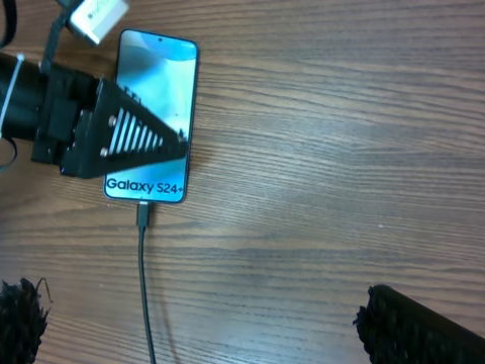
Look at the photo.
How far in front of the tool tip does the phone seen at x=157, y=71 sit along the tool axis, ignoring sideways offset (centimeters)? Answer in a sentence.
The approach-axis offset between the TCP and the phone seen at x=157, y=71 is 26.4 cm.
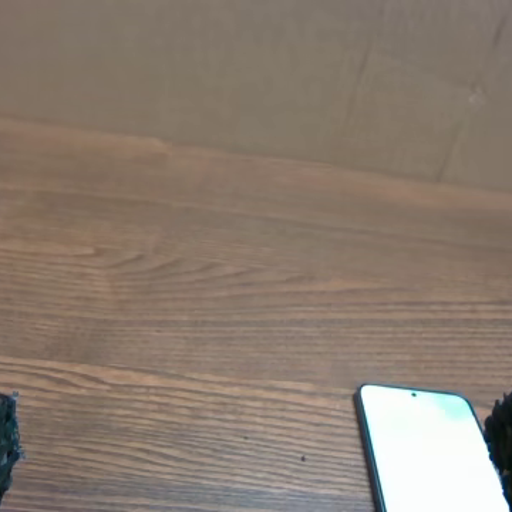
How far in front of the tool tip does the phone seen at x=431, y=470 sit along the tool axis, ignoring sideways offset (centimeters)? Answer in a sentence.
The approach-axis offset between the TCP and the phone seen at x=431, y=470 is 10.6 cm.
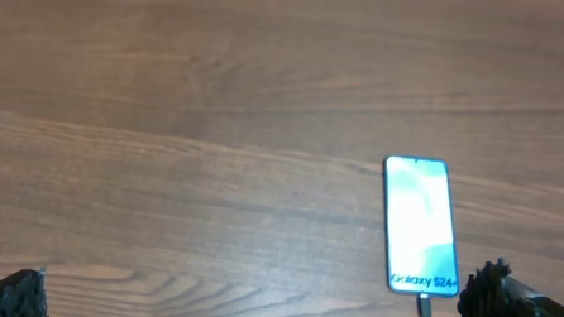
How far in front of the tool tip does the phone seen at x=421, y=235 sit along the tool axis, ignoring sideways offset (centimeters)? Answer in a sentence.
The approach-axis offset between the TCP and the phone seen at x=421, y=235 is 30.5 cm.
